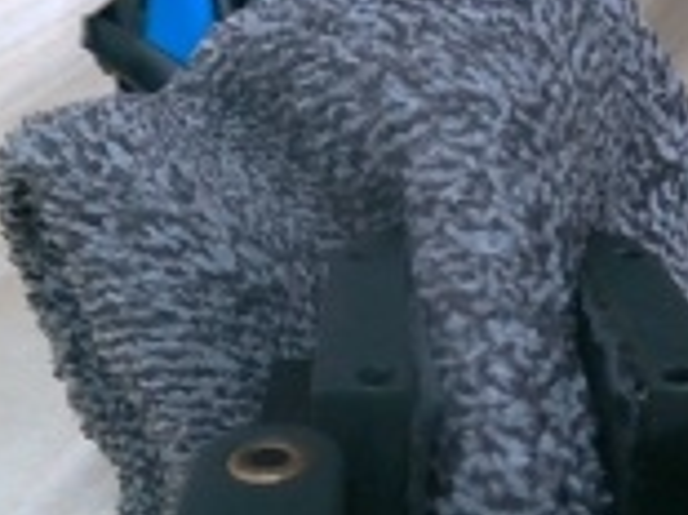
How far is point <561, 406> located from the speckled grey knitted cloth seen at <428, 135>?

1 inch

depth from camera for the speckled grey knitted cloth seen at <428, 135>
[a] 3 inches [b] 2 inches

[a] 3 inches

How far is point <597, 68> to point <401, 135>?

1 inch

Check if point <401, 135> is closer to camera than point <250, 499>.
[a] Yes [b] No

[b] No

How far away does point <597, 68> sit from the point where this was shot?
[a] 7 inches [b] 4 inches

[b] 4 inches

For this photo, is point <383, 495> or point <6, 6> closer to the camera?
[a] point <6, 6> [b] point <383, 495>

[b] point <383, 495>

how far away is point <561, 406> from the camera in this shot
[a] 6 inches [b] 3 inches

[b] 3 inches

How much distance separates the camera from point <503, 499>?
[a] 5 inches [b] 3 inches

[b] 3 inches

